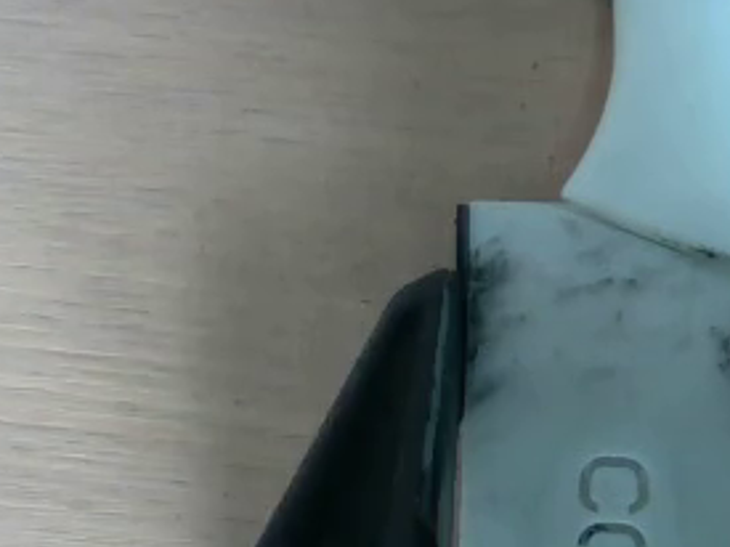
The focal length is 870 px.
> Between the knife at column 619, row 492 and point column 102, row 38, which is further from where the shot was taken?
point column 102, row 38
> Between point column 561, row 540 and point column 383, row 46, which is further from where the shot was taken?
point column 383, row 46
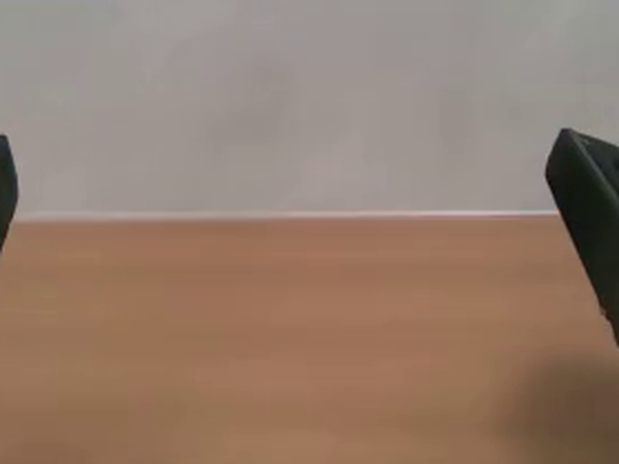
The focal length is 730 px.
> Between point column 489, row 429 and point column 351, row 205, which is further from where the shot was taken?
point column 351, row 205
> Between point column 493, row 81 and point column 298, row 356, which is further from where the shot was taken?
point column 493, row 81
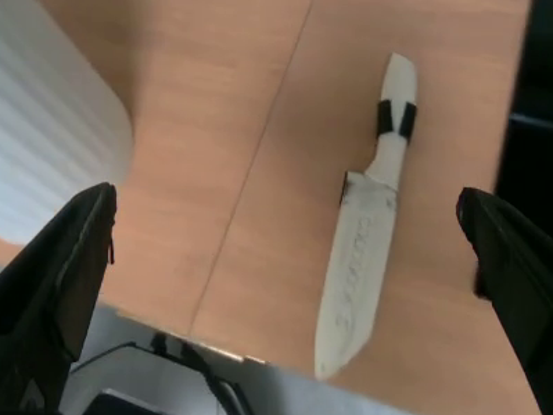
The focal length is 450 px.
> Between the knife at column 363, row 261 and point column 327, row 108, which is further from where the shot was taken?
point column 327, row 108
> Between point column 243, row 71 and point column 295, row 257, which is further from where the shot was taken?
point column 243, row 71
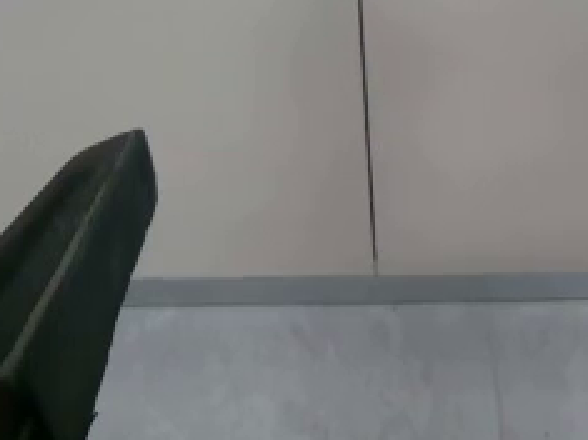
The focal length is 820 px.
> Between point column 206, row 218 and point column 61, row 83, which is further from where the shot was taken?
point column 206, row 218
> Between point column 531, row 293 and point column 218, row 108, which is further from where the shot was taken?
point column 531, row 293
